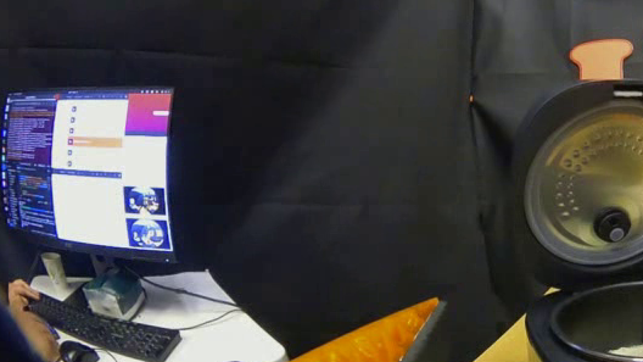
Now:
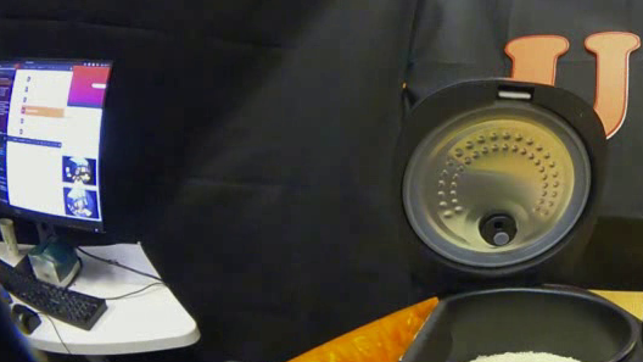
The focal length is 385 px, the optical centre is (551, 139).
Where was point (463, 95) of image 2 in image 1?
[580, 97]
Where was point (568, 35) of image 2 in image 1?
[630, 38]
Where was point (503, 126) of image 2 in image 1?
[617, 124]
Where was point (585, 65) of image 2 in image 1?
out of view
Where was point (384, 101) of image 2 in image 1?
[453, 114]
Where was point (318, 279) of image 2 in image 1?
[398, 295]
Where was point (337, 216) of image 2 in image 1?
[416, 230]
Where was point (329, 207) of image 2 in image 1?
[407, 222]
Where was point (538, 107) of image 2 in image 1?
out of view
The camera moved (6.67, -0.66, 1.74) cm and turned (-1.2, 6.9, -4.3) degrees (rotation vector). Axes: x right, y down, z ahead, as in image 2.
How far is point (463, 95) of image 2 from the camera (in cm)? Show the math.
Match in image 1: (580, 97)
Lens distortion: too large to triangulate
Depth ≈ 32.9 cm
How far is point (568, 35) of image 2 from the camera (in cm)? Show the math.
Match in image 1: (630, 38)
Lens distortion: too large to triangulate
Depth ≈ 88.1 cm
